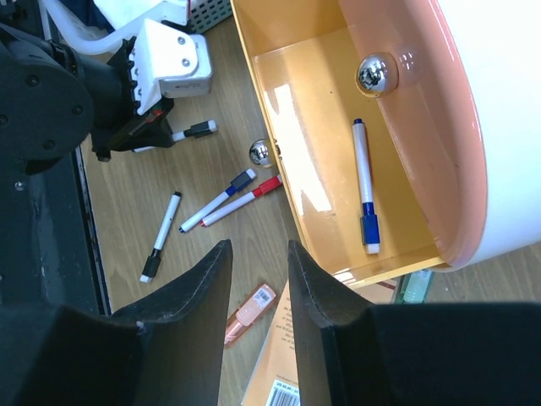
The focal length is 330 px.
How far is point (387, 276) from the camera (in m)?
0.197
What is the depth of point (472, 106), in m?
0.128
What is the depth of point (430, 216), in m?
0.188
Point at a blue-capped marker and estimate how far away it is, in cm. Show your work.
Location: (248, 175)
Edges: (179, 230), (253, 171)
Apparent size = √((253 - 179)² + (230 - 171)²) = 95 px
True size ≈ 11.1 cm
Depth = focal length × true size / apparent size = 330 × 11.1 / 95 = 38.6 cm
